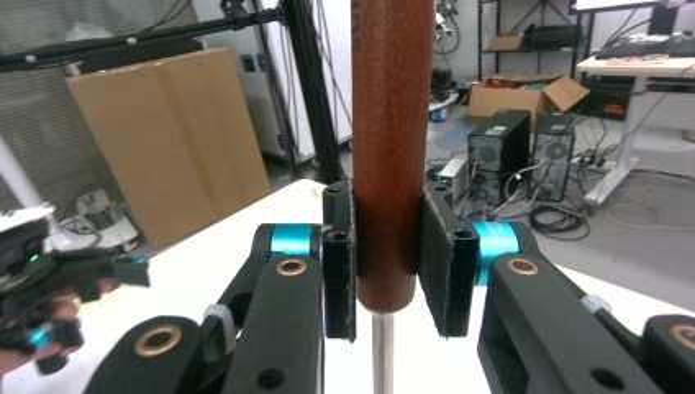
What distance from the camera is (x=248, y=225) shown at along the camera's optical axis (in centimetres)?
68.6

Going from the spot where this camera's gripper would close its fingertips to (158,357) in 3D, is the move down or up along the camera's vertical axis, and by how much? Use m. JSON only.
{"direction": "down", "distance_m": 0.016}

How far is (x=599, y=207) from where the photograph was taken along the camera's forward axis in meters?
1.627

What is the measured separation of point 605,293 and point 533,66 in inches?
122.74

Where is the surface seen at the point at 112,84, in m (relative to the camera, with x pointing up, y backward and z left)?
(0.477, -1.508, 1.003)

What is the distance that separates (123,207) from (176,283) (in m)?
1.957

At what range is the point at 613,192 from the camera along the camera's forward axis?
170.8 centimetres

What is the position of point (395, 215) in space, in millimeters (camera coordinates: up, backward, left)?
(-5, -91, -12)

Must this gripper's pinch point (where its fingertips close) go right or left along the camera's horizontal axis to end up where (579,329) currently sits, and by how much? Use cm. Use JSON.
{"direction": "right", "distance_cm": 2.6}

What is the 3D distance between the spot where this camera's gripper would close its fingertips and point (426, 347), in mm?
328

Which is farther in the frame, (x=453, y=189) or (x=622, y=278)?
(x=453, y=189)

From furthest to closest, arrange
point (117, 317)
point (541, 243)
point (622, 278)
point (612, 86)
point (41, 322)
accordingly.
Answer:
point (612, 86)
point (541, 243)
point (622, 278)
point (117, 317)
point (41, 322)

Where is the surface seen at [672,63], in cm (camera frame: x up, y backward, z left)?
(42.8, -114.1, -104.7)

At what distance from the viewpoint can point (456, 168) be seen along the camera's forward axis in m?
1.867

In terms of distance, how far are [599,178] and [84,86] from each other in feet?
8.004

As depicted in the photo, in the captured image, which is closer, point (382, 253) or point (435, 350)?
point (382, 253)

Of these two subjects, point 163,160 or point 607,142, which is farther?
point 607,142

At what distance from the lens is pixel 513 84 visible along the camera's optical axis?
2634 mm

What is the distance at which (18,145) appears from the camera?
1931 mm

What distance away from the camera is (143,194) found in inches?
67.72

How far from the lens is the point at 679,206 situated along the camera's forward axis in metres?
1.550

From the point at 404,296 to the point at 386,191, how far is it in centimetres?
3.4

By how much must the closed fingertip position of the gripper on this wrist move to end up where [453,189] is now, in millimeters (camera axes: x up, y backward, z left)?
(41, -1679, -523)

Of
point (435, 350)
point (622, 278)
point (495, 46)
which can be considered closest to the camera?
point (435, 350)

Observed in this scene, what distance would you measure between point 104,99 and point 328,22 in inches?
53.75

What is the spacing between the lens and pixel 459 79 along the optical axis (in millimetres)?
3481

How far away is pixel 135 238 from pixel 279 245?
2107mm
